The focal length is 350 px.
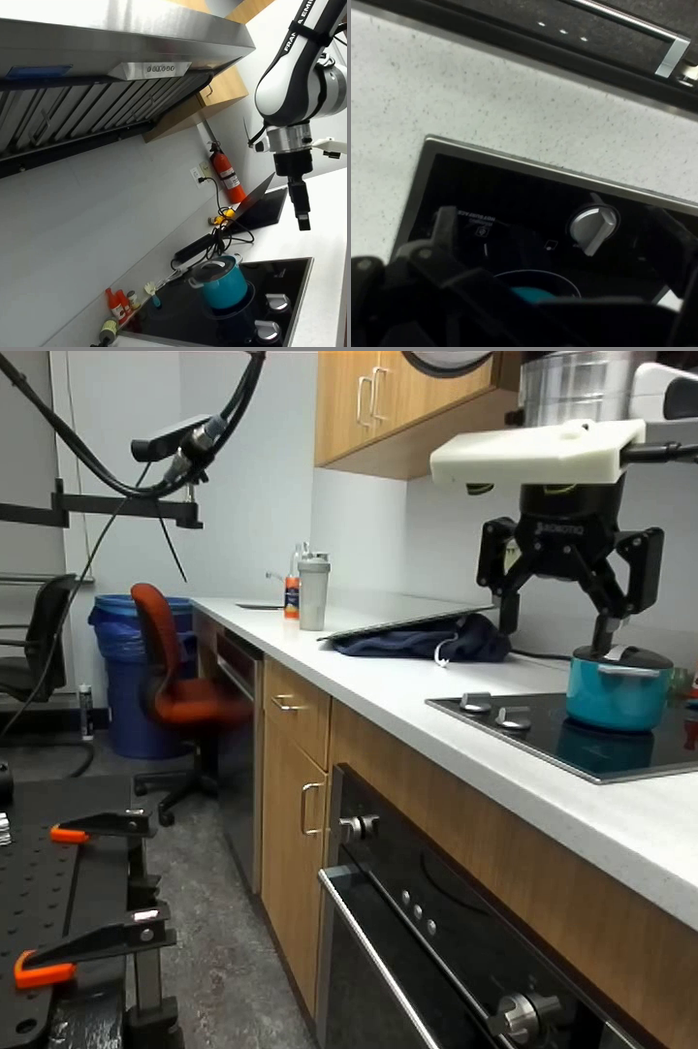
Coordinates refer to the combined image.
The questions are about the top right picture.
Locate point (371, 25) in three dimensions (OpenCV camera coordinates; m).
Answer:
(-0.094, -0.092, 0.210)

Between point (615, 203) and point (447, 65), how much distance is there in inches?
7.38

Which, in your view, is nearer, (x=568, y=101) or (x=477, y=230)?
(x=568, y=101)

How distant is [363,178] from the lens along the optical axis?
267 millimetres

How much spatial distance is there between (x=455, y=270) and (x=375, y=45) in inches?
6.88

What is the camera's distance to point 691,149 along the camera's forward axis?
1.026ft

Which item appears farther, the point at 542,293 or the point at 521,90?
the point at 542,293

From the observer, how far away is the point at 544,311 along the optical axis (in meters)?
0.088

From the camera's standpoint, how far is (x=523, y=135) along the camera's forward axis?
0.274m

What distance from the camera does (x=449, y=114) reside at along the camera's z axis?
25.3cm

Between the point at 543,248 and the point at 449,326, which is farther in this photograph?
the point at 543,248

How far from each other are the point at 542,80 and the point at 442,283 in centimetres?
18.8

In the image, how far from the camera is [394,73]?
0.748 feet

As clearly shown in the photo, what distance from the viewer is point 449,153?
26.5cm

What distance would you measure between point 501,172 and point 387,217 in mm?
107

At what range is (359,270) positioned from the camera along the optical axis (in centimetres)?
10.0

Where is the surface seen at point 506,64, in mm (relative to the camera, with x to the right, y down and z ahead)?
(-12, -74, 241)
